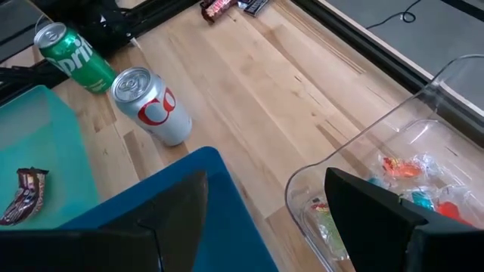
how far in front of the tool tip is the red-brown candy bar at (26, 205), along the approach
21.6 centimeters
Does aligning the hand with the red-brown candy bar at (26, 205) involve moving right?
no
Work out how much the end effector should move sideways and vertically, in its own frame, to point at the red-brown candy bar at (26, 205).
left: 35.1 centimeters and down: 17.5 centimeters
